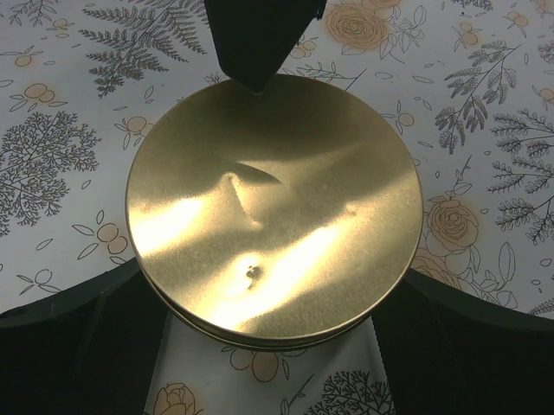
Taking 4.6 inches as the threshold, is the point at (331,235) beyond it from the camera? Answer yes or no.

no

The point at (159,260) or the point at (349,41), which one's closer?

the point at (159,260)

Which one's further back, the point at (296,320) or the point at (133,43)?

the point at (133,43)

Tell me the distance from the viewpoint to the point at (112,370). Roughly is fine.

roughly 4 inches

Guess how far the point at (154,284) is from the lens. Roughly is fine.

roughly 3 inches

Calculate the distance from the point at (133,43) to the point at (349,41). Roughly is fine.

roughly 5 inches

